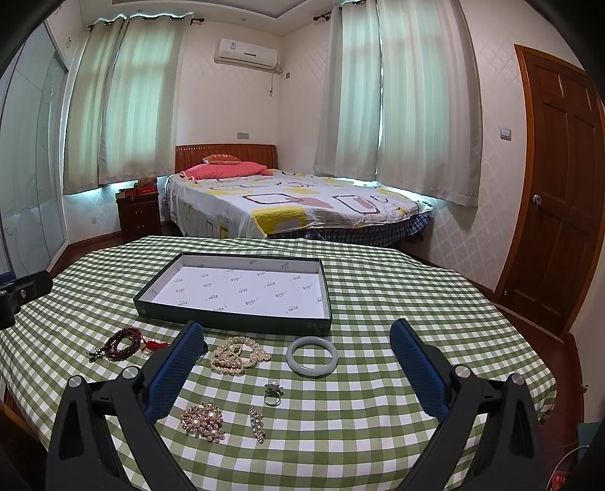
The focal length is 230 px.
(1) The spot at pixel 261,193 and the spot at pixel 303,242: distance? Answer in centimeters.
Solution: Approximately 51.0cm
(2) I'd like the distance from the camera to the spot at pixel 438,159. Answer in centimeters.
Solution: Approximately 134.1cm
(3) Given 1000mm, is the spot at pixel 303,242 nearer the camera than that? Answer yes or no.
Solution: Yes
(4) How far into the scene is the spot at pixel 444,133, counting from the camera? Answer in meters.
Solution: Approximately 1.231m
